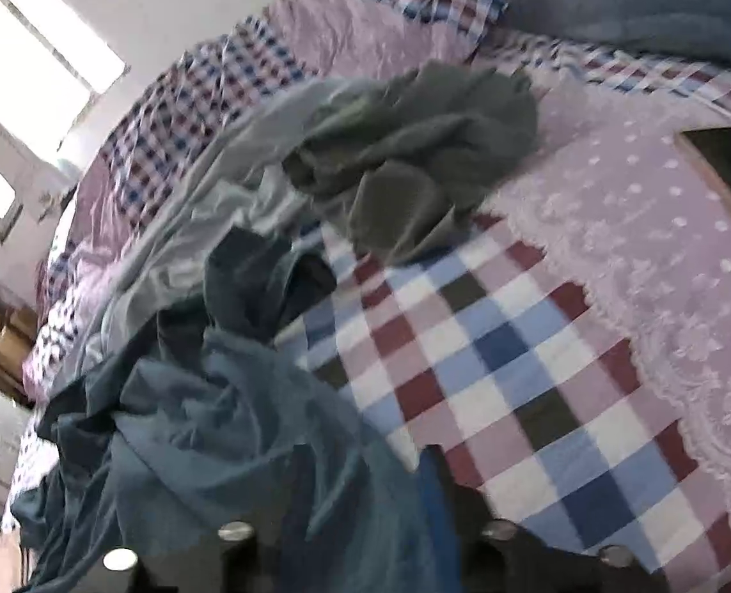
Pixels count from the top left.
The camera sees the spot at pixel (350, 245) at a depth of 372 millimeters.
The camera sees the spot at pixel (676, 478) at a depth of 111 millimeters.
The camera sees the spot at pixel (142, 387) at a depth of 360 millimeters.
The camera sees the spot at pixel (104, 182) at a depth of 847 millimeters.
